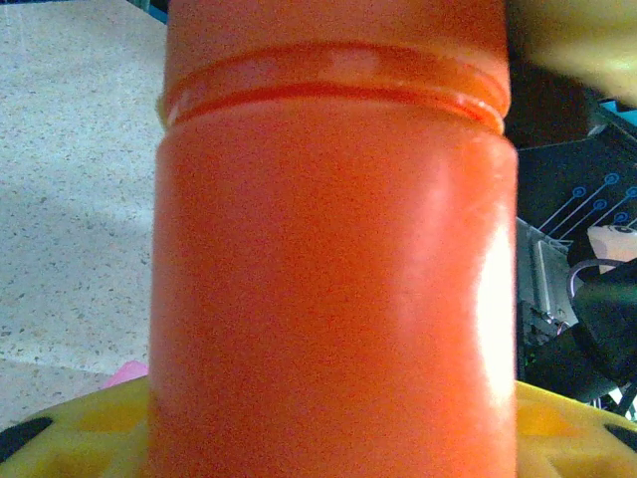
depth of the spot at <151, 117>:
17.5 inches
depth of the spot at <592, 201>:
23.0 inches
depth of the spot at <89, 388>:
9.2 inches
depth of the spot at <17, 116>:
14.3 inches
